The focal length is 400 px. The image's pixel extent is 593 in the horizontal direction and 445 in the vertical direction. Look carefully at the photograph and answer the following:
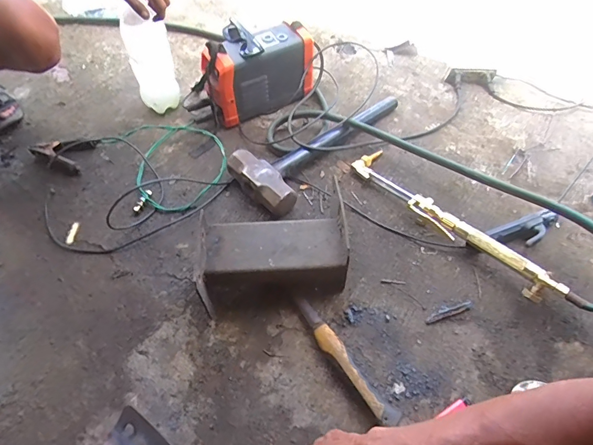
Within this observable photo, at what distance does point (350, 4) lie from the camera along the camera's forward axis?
3.551ft

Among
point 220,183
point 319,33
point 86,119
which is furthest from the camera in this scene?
point 319,33

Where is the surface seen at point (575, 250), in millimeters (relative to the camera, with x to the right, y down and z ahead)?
(502, 49, 720)

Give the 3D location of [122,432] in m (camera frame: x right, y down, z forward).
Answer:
(-0.237, 0.285, 0.544)

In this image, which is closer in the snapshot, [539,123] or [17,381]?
[17,381]

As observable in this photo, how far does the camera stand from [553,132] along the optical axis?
34.94 inches

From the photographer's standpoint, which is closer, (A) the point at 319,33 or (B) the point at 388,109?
(B) the point at 388,109

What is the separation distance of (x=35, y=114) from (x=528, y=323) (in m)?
1.129

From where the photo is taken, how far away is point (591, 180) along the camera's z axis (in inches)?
31.42

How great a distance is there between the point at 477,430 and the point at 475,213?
517 millimetres

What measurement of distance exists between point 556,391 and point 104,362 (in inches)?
24.37

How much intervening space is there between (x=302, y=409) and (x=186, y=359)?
0.660 ft

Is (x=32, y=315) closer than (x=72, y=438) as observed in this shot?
No

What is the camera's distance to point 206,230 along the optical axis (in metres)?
0.665

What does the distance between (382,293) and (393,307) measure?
30mm

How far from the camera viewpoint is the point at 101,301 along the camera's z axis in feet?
2.321

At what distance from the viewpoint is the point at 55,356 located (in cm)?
65.4

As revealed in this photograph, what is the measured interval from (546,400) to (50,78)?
47.72 inches

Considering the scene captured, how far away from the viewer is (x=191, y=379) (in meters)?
0.628

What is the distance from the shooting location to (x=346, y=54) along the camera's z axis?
1.098 m

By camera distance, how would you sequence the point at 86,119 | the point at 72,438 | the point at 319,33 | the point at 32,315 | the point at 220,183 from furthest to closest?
the point at 319,33 → the point at 86,119 → the point at 220,183 → the point at 32,315 → the point at 72,438

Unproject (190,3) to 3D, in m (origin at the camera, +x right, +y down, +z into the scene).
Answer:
(-0.324, -0.671, 1.231)

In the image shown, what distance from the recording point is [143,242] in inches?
30.41
